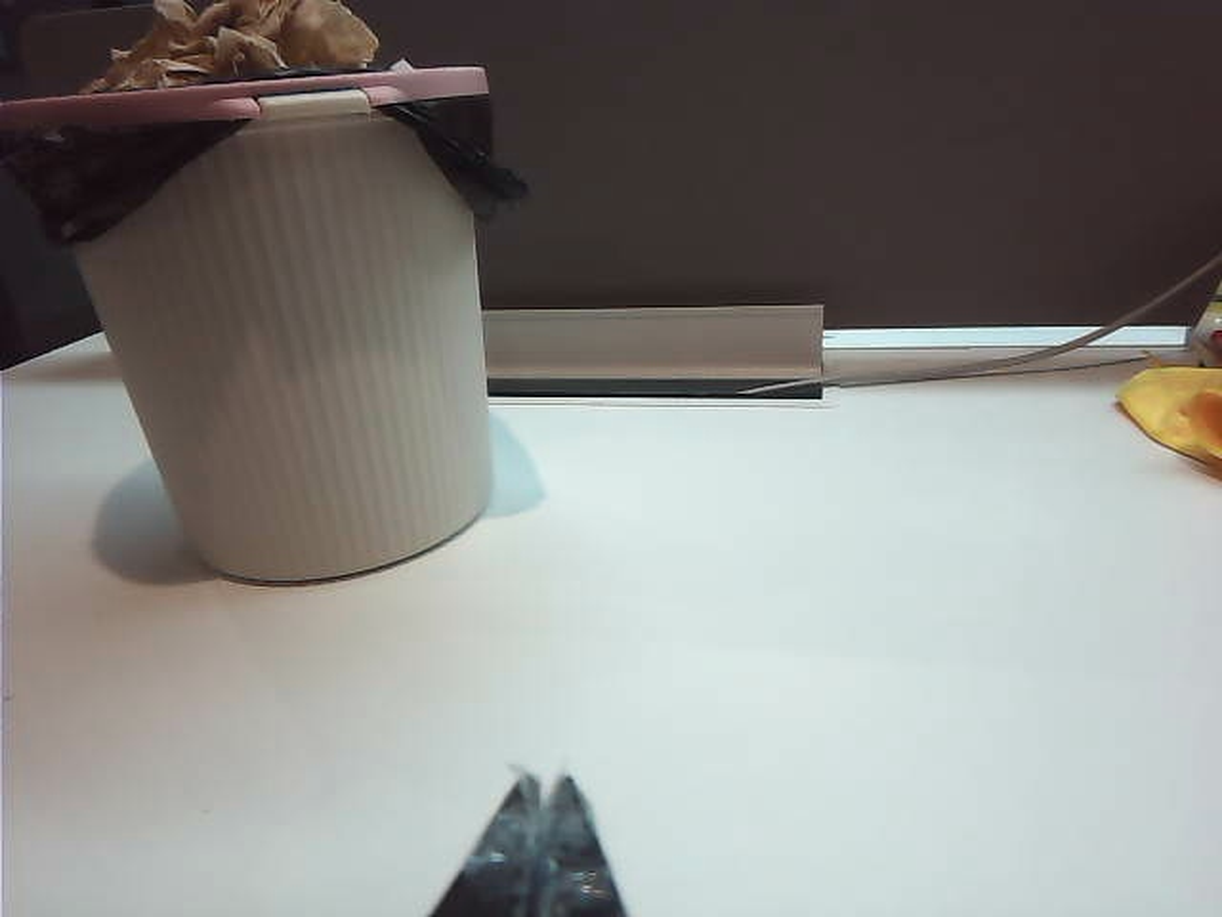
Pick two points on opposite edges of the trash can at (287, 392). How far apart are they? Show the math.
Physical span ≈ 25.6 cm
Opposite edges: (263, 82), (302, 579)
Apparent span = √((302 - 263)² + (579 - 82)²) = 499 px
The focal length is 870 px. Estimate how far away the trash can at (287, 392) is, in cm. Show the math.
Depth = focal length × physical span / apparent span = 870 × 25.6 / 499 = 44.6 cm
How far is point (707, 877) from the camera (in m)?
0.294
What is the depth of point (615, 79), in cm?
74.3
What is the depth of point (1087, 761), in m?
0.328
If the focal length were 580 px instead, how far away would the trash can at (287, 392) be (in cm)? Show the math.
Depth = focal length × physical span / apparent span = 580 × 25.6 / 499 = 29.8 cm
